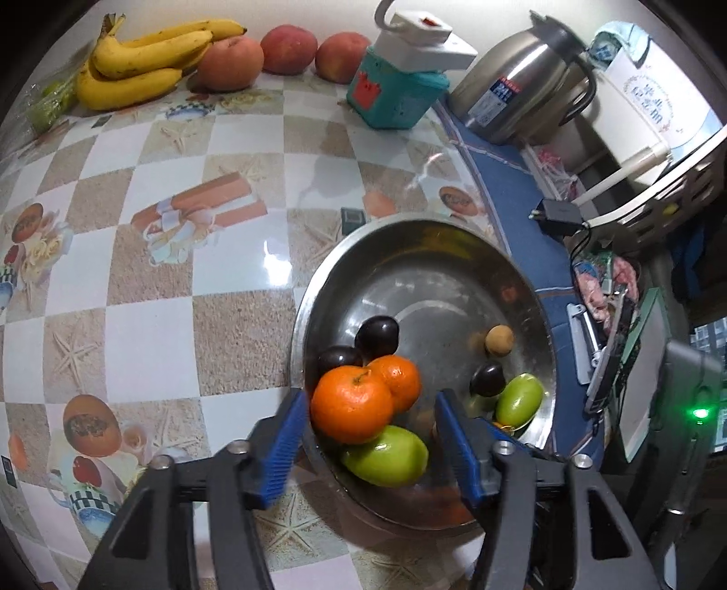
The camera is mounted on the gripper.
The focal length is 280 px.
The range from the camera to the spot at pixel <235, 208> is 17.1 cm.
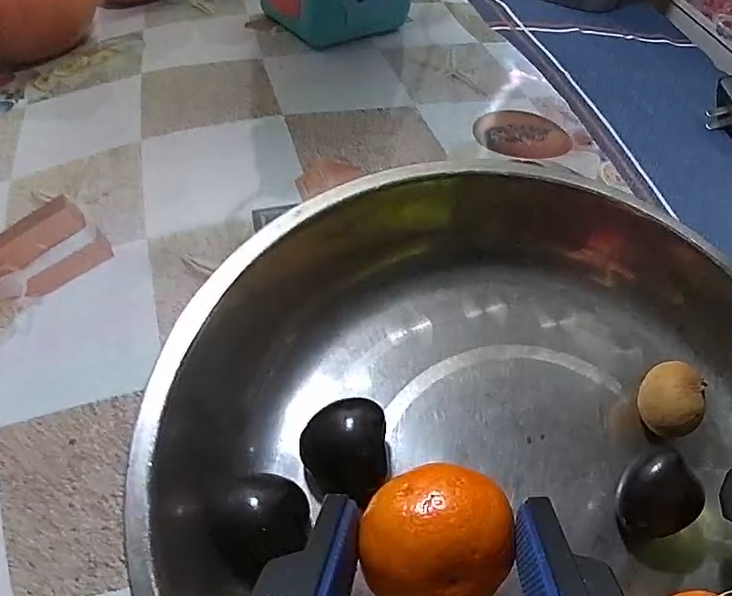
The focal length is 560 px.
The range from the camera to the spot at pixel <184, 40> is 29.3 cm.
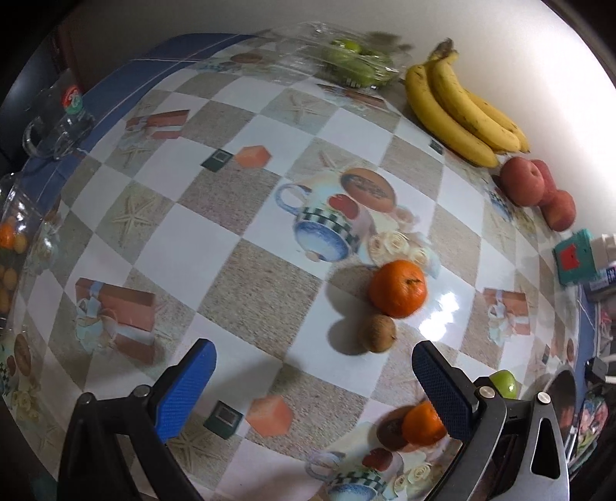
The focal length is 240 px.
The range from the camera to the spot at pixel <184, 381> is 7.4 cm.
